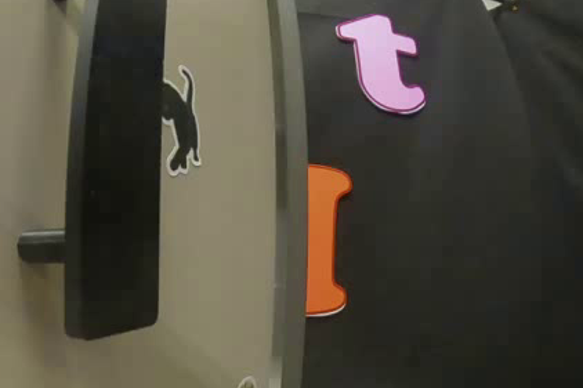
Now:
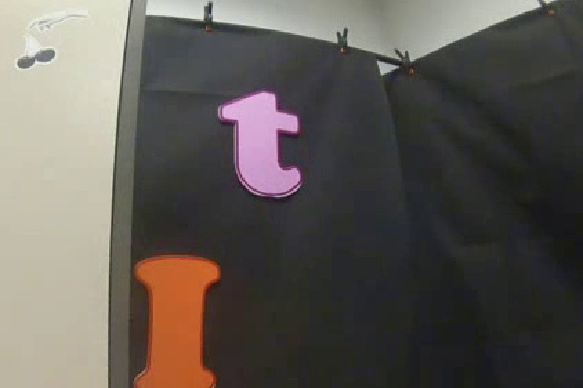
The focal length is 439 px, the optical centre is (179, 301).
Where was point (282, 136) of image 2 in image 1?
[401, 56]
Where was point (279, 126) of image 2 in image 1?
[397, 47]
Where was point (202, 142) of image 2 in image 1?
[325, 58]
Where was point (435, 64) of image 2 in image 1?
[537, 1]
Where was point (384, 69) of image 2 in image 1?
[488, 5]
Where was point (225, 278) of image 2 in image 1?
[356, 190]
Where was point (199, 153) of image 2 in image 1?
[323, 68]
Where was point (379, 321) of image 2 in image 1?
[509, 251]
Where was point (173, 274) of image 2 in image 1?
hidden
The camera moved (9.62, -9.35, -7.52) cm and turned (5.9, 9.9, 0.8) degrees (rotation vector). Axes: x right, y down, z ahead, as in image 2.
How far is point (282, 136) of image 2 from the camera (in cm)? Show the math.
Same point in image 1: (401, 56)
Lens distortion: too large to triangulate
Estimated depth ≈ 91.3 cm
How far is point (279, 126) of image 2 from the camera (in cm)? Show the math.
Same point in image 1: (397, 47)
Lens distortion: too large to triangulate
Estimated depth ≈ 90.8 cm
